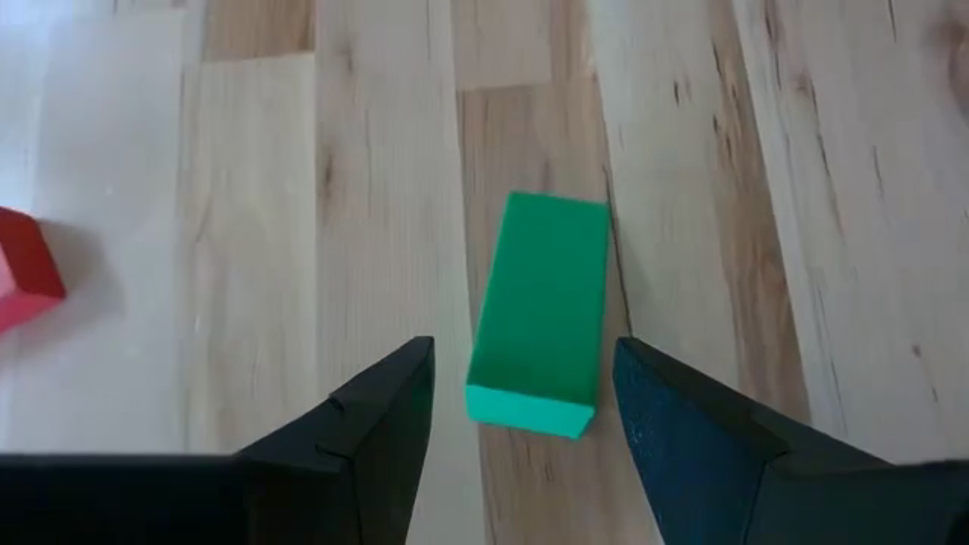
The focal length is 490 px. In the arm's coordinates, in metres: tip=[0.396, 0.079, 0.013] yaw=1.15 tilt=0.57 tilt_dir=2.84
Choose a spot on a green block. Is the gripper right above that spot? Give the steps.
Green block: pixel (533, 376)
Going straight down, the gripper lands at: (533, 363)
Error right in the picture ≈ 0.000 m
Error up in the picture ≈ -0.003 m
Picture right, in the arm's axes = (cos(yaw), sin(yaw)) = (cos(1.15), sin(1.15)) = (0.408, 0.913)
Picture up, in the arm's axes = (-sin(yaw), cos(yaw)) = (-0.913, 0.408)
Move = error right × picture right + error up × picture up = 0.000 × (0.408, 0.913) + (-0.003) × (-0.913, 0.408) = (0.003, -0.001) m
Target = tip + move = (0.396, 0.079) + (0.003, -0.001) = (0.399, 0.078) m
Length of the move = √(0.003² + (-0.001)²) = 0.003 m
Lined up (within 0.02 m)? 0.003 < 0.02, so yes
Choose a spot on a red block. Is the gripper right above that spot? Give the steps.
Red block: pixel (32, 286)
Going straight down, the gripper lands at: (533, 363)
Error right in the picture ≈ -0.140 m
Error up in the picture ≈ 0.022 m
Picture right, in the arm's axes = (cos(yaw), sin(yaw)) = (cos(1.15), sin(1.15)) = (0.408, 0.913)
Picture up, in the arm's axes = (-sin(yaw), cos(yaw)) = (-0.913, 0.408)
Move = error right × picture right + error up × picture up = -0.140 × (0.408, 0.913) + 0.022 × (-0.913, 0.408) = (-0.077, -0.119) m
Target = tip + move = (0.396, 0.079) + (-0.077, -0.119) = (0.319, -0.040) m
Length of the move = √((-0.077)² + (-0.119)²) = 0.142 m
Lined up (within 0.02 m)? 0.142 ≥ 0.02, so no
